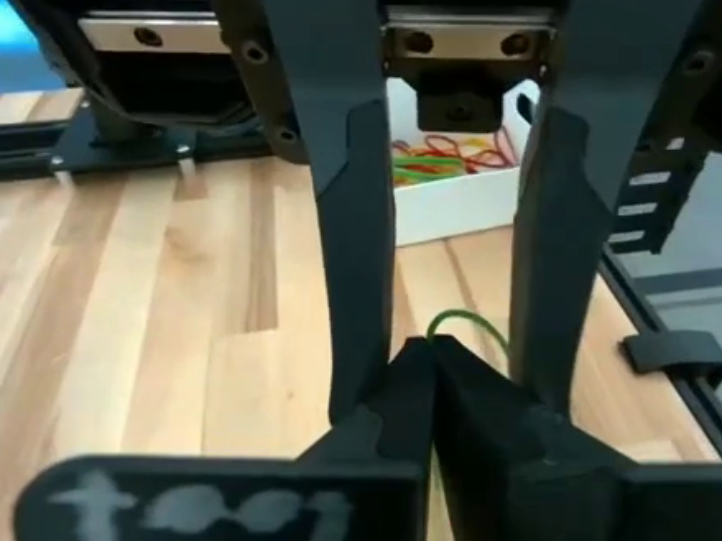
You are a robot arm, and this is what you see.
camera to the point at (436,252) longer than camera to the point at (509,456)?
Yes.
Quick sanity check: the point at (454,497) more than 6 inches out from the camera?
No.
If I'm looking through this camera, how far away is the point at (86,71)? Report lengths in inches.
Approx. 4.9 inches.
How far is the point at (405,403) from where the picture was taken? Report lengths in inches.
Approx. 2.9 inches.
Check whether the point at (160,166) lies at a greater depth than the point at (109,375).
Yes.
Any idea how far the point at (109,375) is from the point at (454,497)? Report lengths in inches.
Approx. 11.9 inches.
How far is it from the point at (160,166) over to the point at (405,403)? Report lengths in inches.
Approx. 18.9 inches.
